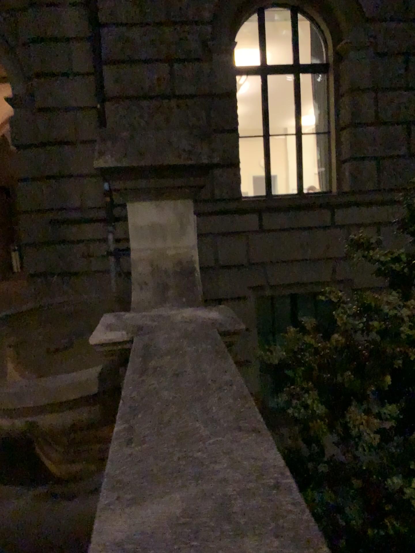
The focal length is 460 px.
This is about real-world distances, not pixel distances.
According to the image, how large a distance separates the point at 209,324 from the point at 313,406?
572 millimetres

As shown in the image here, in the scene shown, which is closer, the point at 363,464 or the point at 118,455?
the point at 118,455

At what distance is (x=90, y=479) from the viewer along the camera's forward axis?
2.72 m

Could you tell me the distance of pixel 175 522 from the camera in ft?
2.30

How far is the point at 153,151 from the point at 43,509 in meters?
2.09

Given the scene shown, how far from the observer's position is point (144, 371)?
55.9 inches

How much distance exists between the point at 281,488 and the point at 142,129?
8.45ft

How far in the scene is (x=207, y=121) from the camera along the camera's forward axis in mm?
2916

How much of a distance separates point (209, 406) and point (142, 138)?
6.97 ft

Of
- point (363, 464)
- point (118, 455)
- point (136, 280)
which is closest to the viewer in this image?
point (118, 455)

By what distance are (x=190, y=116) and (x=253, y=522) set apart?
2.73m

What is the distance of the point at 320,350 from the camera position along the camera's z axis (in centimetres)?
209

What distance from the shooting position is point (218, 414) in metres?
1.06

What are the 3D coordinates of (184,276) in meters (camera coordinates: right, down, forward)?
(-0.13, 0.04, 2.72)

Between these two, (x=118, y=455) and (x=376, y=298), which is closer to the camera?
(x=118, y=455)

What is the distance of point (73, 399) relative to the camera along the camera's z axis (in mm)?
2246

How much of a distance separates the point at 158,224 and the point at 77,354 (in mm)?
915

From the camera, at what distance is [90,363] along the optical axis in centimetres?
235

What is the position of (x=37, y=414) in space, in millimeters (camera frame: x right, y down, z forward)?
(-839, 714, 2283)

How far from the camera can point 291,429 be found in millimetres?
2576

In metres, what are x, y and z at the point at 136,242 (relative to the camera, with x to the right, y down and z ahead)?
(-0.43, -0.17, 2.81)

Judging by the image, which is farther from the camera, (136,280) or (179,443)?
(136,280)

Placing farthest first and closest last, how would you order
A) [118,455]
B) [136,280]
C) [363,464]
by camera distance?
[136,280], [363,464], [118,455]
